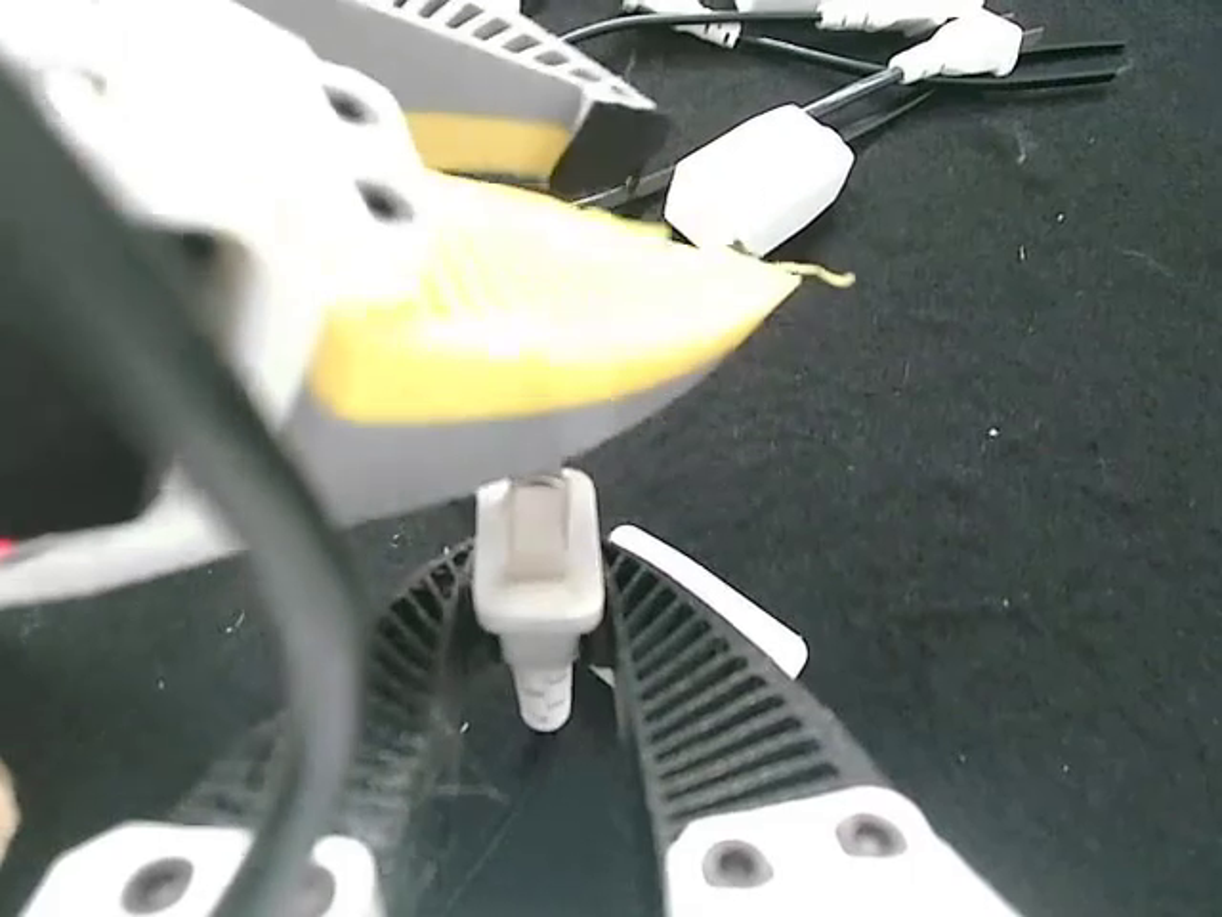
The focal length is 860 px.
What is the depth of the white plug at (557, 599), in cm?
11.3
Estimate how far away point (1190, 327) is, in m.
0.243
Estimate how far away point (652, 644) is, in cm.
10.4
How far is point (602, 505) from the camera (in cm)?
20.5
